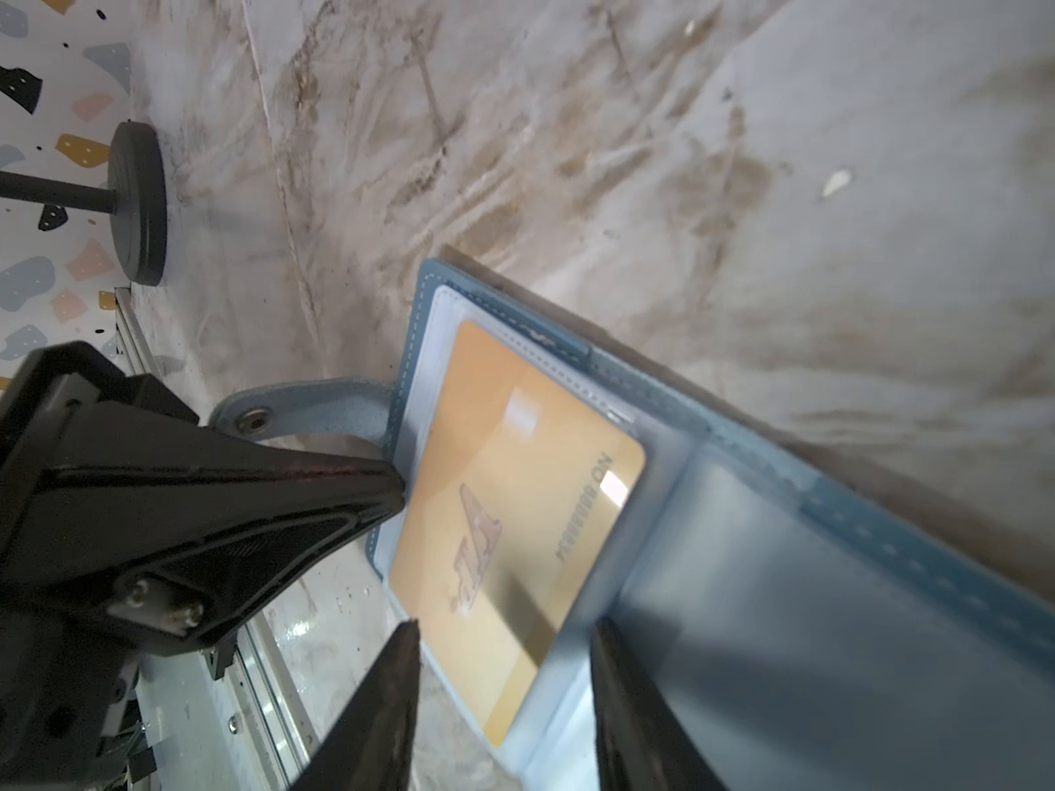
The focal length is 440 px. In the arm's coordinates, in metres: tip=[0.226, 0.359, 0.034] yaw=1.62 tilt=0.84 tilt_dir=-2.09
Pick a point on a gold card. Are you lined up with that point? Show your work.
Gold card: pixel (530, 470)
Where the gripper would land if lowered vertically: (527, 633)
Gap right in the picture: about 0.002 m
Gap up in the picture: about 0.035 m
Picture right, in the arm's axes = (cos(yaw), sin(yaw)) = (cos(1.62), sin(1.62)) = (-0.049, 0.999)
Picture up, in the arm's axes = (-sin(yaw), cos(yaw)) = (-0.999, -0.049)
Move = gap right * picture right + gap up * picture up = 0.002 * (-0.049, 0.999) + 0.035 * (-0.999, -0.049) = (-0.035, 0.000) m
New position = tip + move = (0.226, 0.359) + (-0.035, 0.000) = (0.191, 0.359) m
Length of the move = sqrt((-0.035)^2 + 0.000^2) = 0.035 m
Lined up (within 0.02 m)? 0.035 >= 0.02, so no
